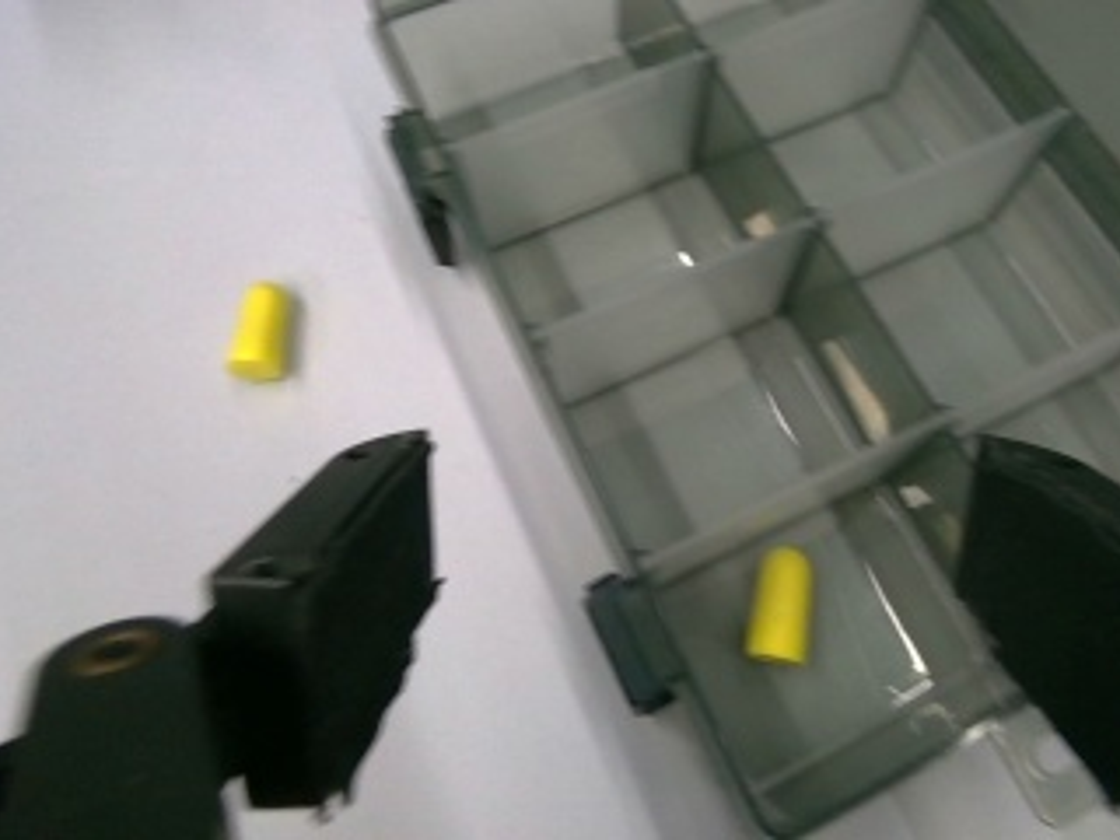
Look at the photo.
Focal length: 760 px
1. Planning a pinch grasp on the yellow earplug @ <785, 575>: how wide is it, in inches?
0.5 inches
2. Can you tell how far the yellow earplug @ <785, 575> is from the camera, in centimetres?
16.1 centimetres
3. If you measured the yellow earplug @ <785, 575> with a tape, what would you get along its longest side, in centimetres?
2.4 centimetres
